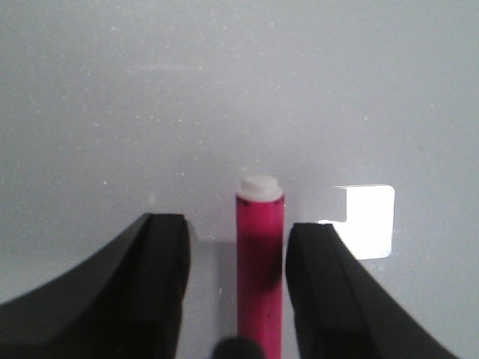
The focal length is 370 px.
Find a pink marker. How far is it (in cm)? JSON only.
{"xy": [260, 197], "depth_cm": 10.7}
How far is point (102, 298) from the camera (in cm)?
7.5
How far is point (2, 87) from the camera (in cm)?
10.7
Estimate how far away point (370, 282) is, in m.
0.087
